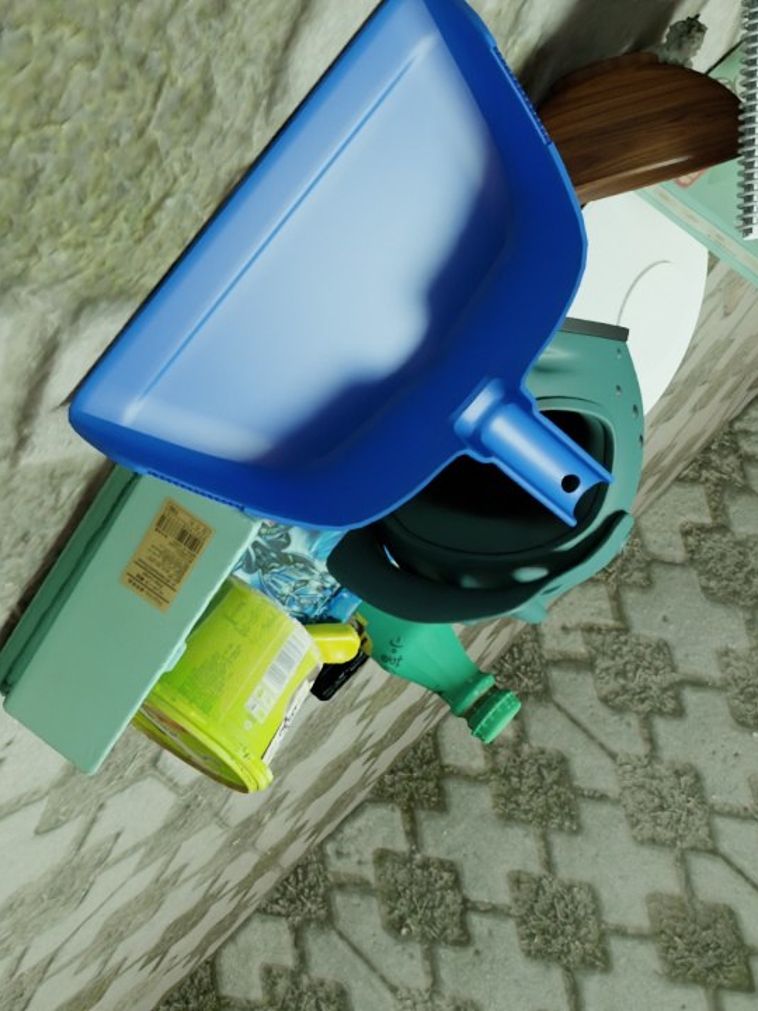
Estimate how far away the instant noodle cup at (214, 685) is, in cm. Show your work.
Endpoints: (293, 618), (192, 767)
Physical span ~ 11.4 cm
Span in pixels = sqrt((293 - 192)**2 + (767 - 618)**2) = 180 px
Focal length ~ 1290 px
Distance from the camera = focal length * physical span / span in pixels = 1290 * 11.4 / 180 = 81.7 cm
